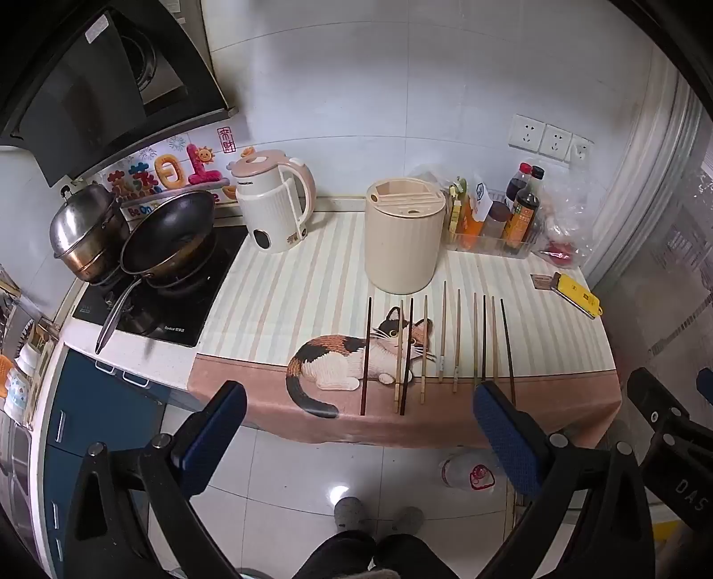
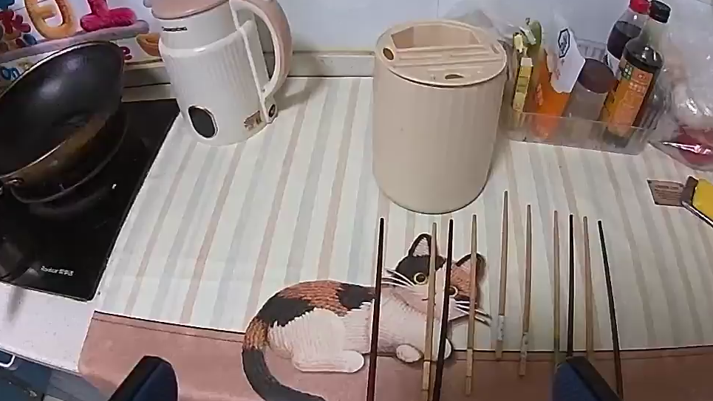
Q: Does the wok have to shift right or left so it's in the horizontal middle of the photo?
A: Right
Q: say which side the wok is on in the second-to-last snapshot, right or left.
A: Left
